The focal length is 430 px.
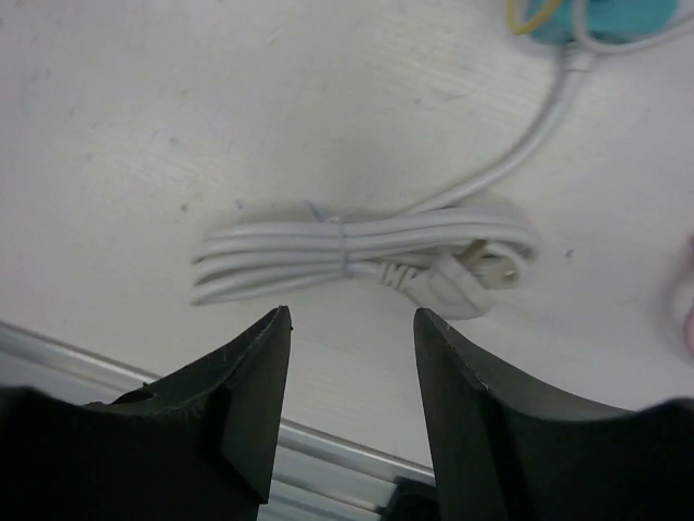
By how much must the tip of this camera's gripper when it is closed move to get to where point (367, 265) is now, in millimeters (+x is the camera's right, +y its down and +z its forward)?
(7, -19, 79)

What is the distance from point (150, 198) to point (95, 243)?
4.6cm

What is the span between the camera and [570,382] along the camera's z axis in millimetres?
252

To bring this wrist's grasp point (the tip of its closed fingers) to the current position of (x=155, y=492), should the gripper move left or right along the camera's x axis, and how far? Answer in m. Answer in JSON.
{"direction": "left", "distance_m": 0.025}

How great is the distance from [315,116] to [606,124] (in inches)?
5.60

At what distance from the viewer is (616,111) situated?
20.2cm

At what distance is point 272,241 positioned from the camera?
0.225 m

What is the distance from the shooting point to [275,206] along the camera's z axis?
231 millimetres

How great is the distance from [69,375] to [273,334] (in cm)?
23.1

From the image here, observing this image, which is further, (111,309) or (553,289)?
(111,309)

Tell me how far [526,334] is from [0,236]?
0.313 meters

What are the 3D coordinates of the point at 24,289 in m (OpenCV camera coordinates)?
(-0.204, 0.014, 0.260)

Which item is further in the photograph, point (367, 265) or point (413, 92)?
point (367, 265)

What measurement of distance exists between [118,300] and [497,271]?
0.721 feet

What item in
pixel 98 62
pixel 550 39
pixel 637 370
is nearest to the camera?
pixel 550 39

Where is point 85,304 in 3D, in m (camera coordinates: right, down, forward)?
(-0.167, 0.023, 0.260)

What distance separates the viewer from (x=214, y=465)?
0.228 feet

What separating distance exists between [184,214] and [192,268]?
0.100 feet

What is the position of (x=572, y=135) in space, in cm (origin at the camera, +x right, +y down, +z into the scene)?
(10.6, -6.5, 20.7)

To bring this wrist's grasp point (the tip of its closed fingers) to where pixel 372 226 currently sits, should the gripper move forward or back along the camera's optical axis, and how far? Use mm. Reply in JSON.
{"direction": "forward", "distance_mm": 69}

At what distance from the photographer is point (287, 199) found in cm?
22.9

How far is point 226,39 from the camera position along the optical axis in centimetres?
20.5

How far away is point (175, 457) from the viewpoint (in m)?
0.056

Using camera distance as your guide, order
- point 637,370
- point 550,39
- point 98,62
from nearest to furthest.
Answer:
point 550,39 → point 98,62 → point 637,370

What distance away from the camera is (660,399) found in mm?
34

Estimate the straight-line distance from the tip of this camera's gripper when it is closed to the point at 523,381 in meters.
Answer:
0.075

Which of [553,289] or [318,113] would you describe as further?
[553,289]
